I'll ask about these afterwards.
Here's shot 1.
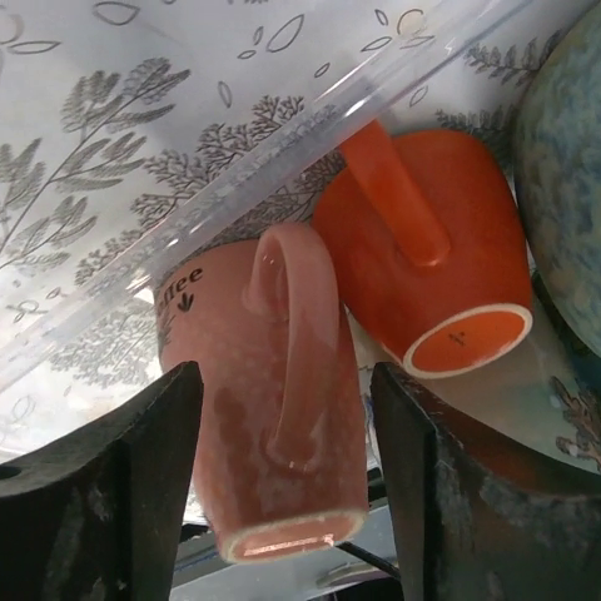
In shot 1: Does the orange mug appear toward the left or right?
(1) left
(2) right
(2)
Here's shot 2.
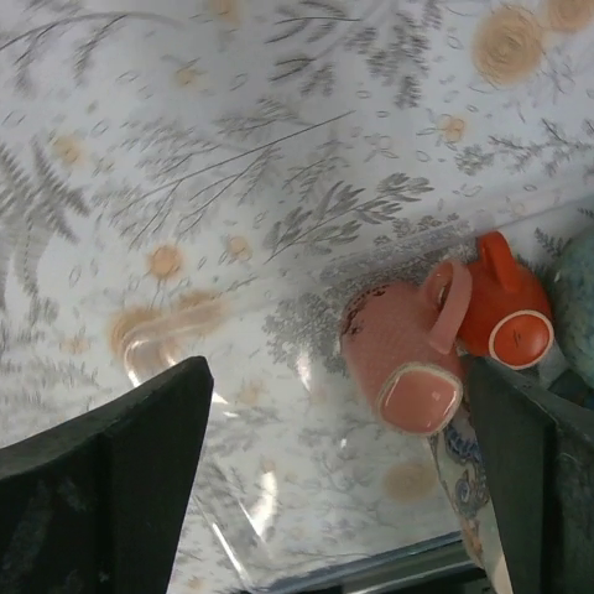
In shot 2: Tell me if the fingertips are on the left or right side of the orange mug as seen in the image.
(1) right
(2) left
(2)
